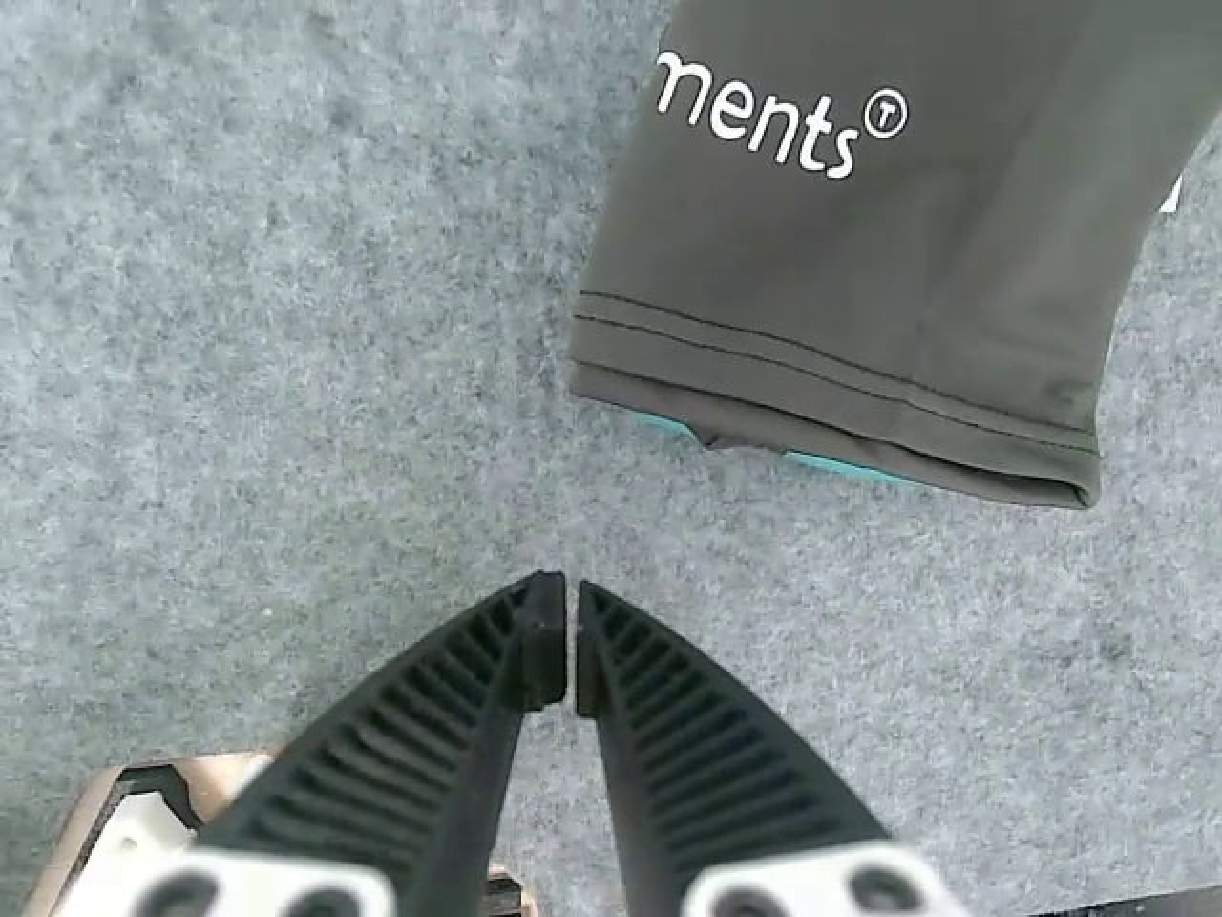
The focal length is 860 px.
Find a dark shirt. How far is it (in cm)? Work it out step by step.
Position in the image: (898, 268)
Endpoints: (621, 157), (1136, 256)
Apparent size = sqrt((1136 - 621)^2 + (256 - 157)^2) = 524 px
Actual size: about 14.2 cm
Distance from the camera = focal length * actual size / apparent size = 860 * 14.2 / 524 = 23.3 cm
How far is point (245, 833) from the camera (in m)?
0.079
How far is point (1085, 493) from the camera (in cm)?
22.9
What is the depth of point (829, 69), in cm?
21.9
